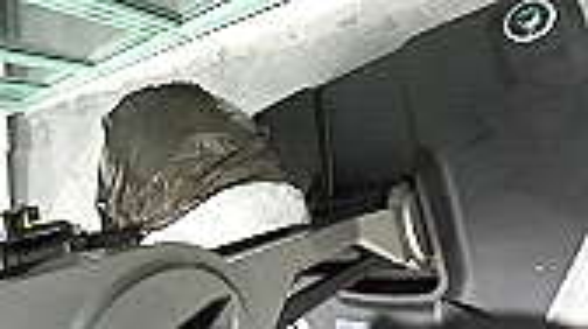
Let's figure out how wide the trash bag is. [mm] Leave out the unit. 227
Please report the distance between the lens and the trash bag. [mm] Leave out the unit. 428
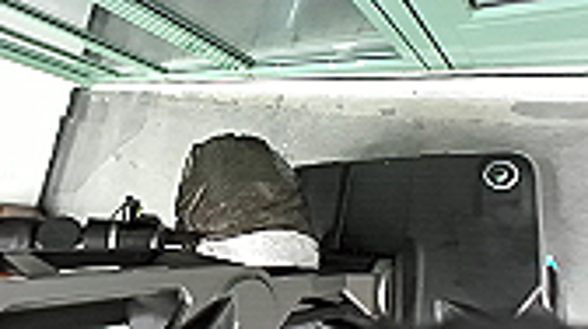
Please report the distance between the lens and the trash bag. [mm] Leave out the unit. 623
